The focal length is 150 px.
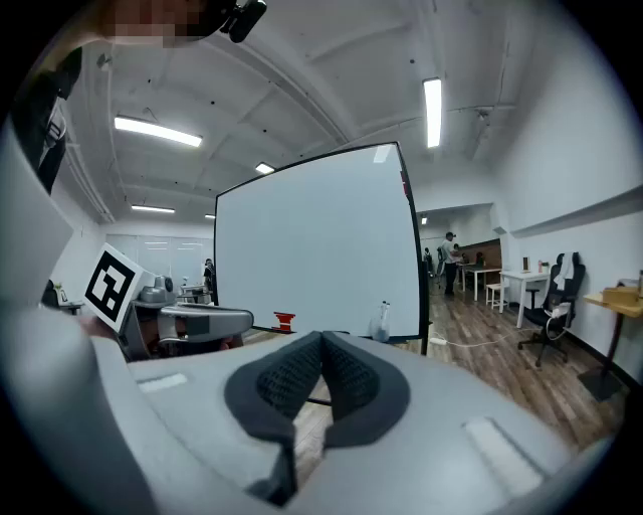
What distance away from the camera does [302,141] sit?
107.30 inches

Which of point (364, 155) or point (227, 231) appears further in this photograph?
point (227, 231)

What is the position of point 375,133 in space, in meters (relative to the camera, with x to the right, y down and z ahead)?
(0.879, -2.052, 2.037)

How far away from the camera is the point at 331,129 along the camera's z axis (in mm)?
2161

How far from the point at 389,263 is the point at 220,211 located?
3.594 ft

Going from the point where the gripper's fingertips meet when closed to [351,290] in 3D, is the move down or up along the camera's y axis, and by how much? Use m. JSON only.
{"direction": "down", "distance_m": 0.094}

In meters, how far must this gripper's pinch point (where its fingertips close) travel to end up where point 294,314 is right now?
0.673

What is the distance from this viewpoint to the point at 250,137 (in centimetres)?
237.8

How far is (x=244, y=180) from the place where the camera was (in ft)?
12.752

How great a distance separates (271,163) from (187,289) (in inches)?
163.33

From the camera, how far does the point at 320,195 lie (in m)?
0.697

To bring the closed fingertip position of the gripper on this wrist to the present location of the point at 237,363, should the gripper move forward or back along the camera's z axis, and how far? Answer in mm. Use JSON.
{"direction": "back", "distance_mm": 52}

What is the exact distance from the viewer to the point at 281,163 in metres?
3.415

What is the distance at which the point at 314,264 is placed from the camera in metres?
0.698

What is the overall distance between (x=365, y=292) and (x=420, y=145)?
3578 millimetres

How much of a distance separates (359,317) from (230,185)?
508.3 centimetres

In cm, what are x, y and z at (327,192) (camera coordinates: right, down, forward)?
(2.2, -30.4, 68.8)

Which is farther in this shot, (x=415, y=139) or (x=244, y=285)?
(x=415, y=139)

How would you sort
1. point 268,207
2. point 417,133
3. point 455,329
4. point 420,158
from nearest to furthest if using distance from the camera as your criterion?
point 268,207 < point 455,329 < point 417,133 < point 420,158

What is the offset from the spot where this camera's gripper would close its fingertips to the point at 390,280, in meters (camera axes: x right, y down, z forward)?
(0.290, 0.045, 0.489)

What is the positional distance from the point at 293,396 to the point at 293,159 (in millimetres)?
4135

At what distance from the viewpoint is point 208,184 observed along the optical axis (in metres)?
3.622

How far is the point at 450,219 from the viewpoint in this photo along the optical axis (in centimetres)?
331.0

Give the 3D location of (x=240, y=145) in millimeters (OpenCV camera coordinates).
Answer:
(-1718, -2337, 2534)

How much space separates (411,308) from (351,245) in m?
0.371

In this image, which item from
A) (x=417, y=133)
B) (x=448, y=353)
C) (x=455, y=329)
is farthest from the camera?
(x=417, y=133)

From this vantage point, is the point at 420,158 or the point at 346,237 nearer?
the point at 346,237
